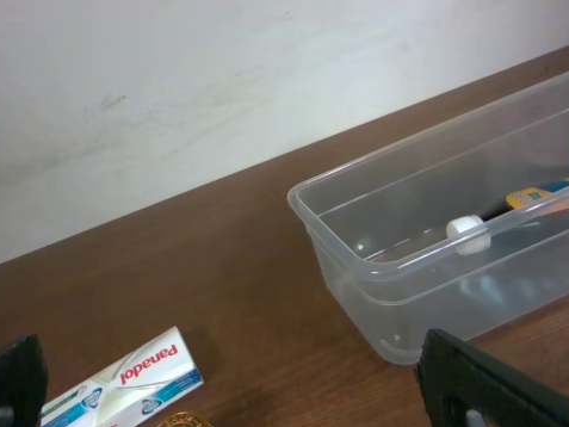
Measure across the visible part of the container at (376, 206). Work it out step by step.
Actual size: about 15.1 cm
Edge pixels: (443, 123), (525, 313)
Size in the image = sqrt((525 - 443)^2 + (313 - 123)^2) = 207 px
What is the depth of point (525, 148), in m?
0.34
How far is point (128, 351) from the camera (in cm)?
36.1
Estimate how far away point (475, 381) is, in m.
0.07
